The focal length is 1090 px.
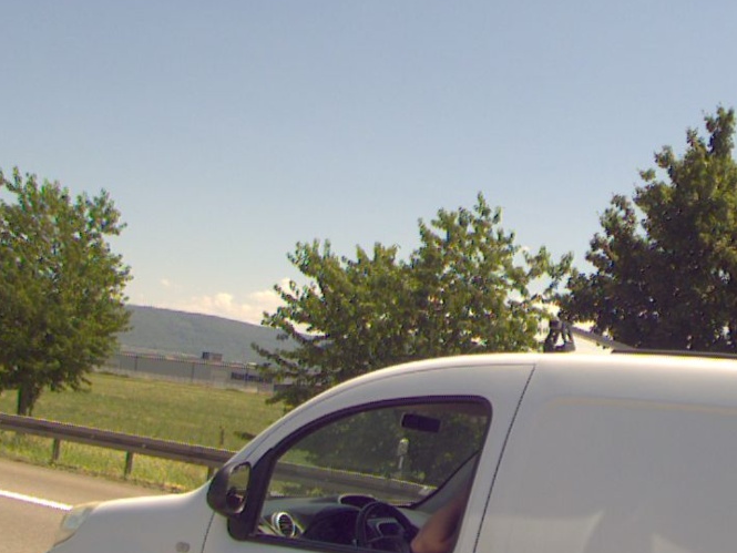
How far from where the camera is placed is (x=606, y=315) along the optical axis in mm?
19807

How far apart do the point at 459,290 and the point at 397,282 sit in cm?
136

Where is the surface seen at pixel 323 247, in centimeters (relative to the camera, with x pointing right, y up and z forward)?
(-86, 54, 2300)

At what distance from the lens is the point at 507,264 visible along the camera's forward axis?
2233 centimetres

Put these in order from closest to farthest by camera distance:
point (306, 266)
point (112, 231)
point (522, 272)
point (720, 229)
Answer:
point (720, 229), point (522, 272), point (306, 266), point (112, 231)

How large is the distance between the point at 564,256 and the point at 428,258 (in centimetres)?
258

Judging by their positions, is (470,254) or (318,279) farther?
(318,279)

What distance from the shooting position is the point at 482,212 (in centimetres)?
2059

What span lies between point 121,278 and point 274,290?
1009 cm

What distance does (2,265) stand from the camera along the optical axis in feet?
99.3

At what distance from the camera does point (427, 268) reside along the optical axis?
20.9m

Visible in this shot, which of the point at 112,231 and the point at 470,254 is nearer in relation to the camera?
the point at 470,254

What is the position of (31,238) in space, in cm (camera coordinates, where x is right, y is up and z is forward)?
(-860, 83, 2993)

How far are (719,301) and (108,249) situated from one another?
19783mm

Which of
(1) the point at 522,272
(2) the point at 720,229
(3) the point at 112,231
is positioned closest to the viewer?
(2) the point at 720,229

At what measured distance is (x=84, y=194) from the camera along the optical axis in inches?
1238

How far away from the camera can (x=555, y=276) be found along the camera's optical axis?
20.5 metres

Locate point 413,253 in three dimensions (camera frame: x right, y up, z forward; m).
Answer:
(0.94, 0.42, 21.69)

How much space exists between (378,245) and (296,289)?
216 centimetres

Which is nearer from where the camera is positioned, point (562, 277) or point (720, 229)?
point (720, 229)

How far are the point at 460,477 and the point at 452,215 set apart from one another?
18516 mm

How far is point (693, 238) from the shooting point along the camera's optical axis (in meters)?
18.9

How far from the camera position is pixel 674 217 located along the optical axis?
18769 millimetres
